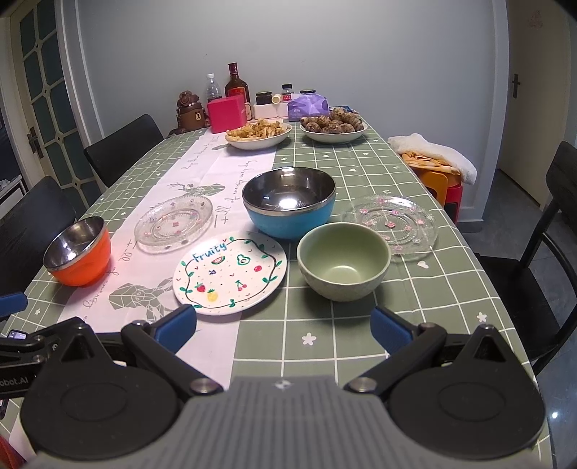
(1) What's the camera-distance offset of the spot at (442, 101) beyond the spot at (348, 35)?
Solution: Approx. 0.145 m
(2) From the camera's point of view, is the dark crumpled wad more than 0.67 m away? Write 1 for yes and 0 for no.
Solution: There isn't a dark crumpled wad in this view.
